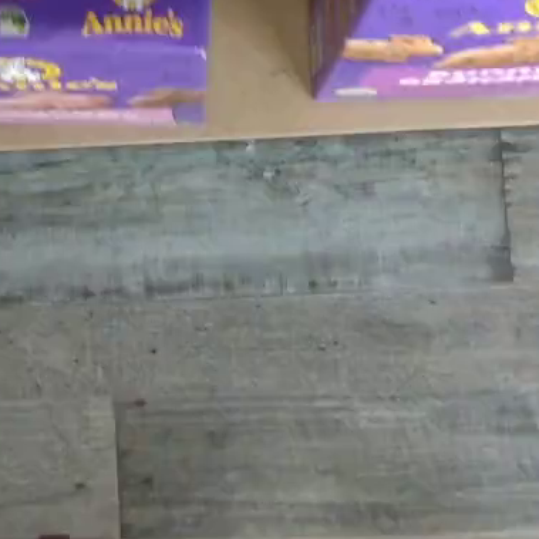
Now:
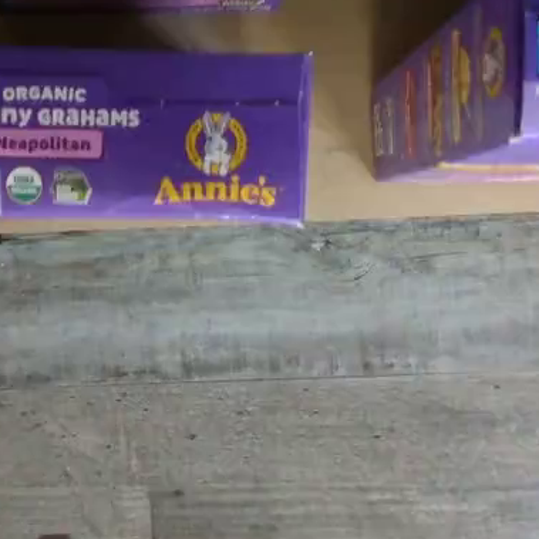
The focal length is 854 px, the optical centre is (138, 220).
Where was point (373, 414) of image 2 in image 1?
[319, 328]
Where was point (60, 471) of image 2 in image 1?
[32, 384]
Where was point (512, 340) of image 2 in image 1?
[447, 259]
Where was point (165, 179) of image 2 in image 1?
[90, 14]
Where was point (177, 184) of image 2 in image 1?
[100, 17]
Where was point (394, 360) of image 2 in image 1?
[338, 278]
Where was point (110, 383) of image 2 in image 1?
[78, 302]
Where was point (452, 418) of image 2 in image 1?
[392, 331]
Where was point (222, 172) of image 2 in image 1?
[138, 8]
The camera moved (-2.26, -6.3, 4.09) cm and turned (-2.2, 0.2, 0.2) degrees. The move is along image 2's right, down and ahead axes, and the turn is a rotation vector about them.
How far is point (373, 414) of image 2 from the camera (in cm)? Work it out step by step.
In image 1: (319, 328)
Lens distortion: small
With the camera's turn undone = (319, 328) rotated by (2.2, -0.2, -0.2) degrees = (315, 294)
Parallax in y = 294 - 414 = -120 px
Pixels from centre = 294 - 220 = 74 px
Depth = (focal length × move down - pixels from centre × move ahead) / parallax = (854 × (-6.3) - 74 × 4.09) / (-120) = (-5380.2 - 302.66) / (-120) = -5682.86 / (-120) = 47.4 cm
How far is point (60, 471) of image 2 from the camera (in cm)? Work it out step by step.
In image 1: (32, 384)
Lens distortion: small
With the camera's turn undone = (32, 384) rotated by (2.2, -0.2, -0.2) degrees = (30, 351)
Parallax in y = 351 - 471 = -120 px
Pixels from centre = 351 - 220 = 131 px
Depth = (focal length × move down - pixels from centre × move ahead) / parallax = (854 × (-6.3) - 131 × 4.09) / (-120) = (-5380.2 - 535.79) / (-120) = -5915.99 / (-120) = 49.3 cm
